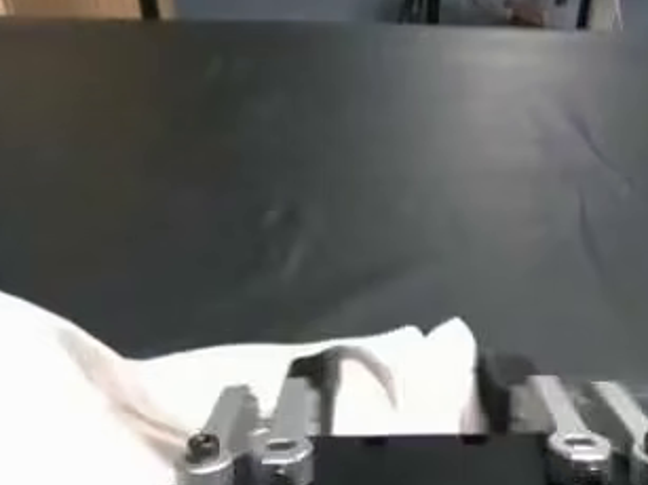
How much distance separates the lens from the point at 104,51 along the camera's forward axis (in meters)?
0.447

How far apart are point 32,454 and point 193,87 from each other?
9.72 inches

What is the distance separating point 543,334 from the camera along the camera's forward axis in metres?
0.243

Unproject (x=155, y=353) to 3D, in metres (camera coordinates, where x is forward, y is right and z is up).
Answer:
(0.246, -0.057, -0.038)

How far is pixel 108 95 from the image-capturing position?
1.309 ft

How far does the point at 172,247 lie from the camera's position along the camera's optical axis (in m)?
0.290

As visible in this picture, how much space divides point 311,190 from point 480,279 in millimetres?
92

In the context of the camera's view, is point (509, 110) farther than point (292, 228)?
Yes

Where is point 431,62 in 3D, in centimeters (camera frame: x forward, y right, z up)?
(41.9, 6.7, 11.1)

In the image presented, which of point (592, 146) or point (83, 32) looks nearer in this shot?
point (592, 146)

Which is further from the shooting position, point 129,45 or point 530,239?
point 129,45

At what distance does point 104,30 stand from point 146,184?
200mm

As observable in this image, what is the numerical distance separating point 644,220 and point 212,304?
0.604 feet

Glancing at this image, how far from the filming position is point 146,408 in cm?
24.4

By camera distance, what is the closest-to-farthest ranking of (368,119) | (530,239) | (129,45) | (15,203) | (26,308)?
(26,308) → (530,239) → (15,203) → (368,119) → (129,45)

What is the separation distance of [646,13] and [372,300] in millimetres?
2875

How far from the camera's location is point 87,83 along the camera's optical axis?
412 mm

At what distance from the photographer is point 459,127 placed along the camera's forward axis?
0.356 meters

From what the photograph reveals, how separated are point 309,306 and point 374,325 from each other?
0.085ft

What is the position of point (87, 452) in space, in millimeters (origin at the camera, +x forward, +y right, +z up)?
(242, -78, -70)

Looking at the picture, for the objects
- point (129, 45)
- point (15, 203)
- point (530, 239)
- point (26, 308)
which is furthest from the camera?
point (129, 45)

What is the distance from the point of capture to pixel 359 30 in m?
0.461

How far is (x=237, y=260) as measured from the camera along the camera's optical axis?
0.926ft
